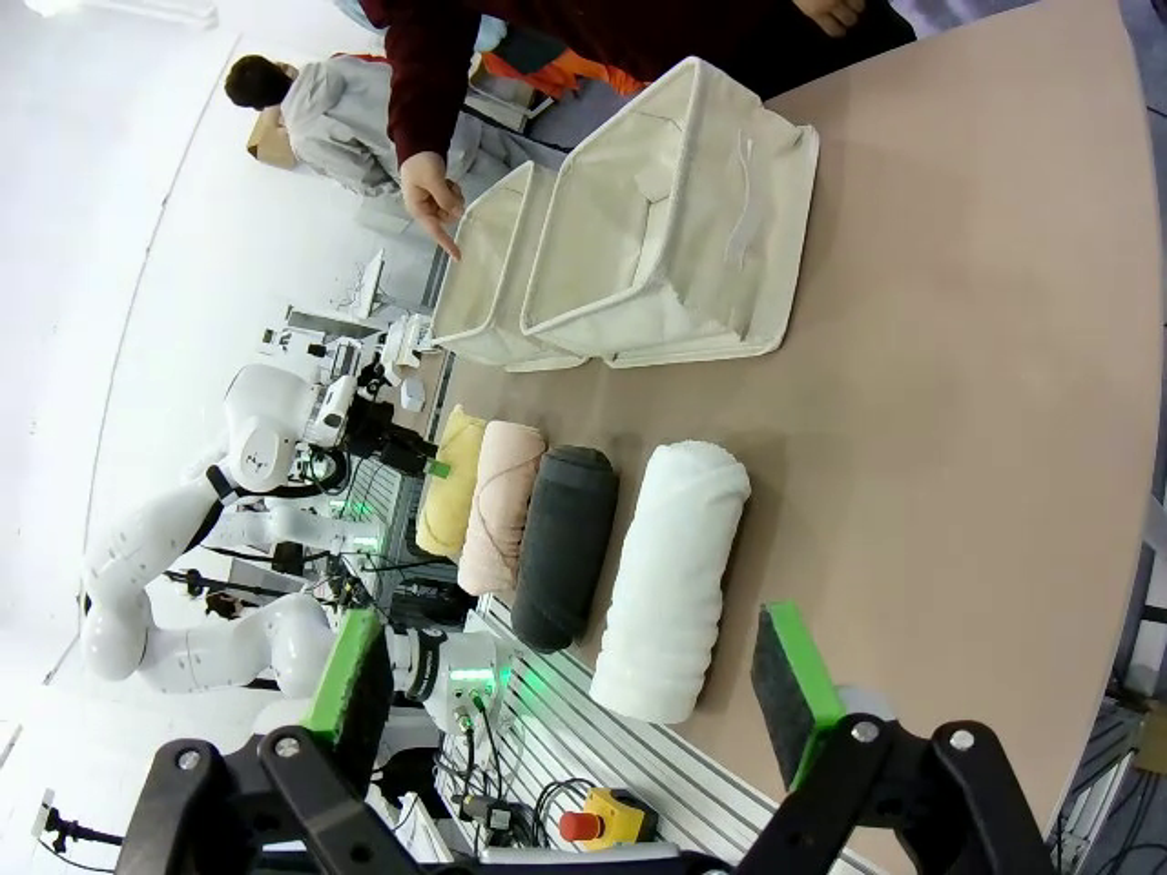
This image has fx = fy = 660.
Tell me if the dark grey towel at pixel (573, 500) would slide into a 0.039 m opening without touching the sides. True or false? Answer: false
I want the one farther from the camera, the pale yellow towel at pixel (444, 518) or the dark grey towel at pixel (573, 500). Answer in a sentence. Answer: My answer is the pale yellow towel.
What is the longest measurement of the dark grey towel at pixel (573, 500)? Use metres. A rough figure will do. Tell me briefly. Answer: Roughly 0.21 m at its longest.
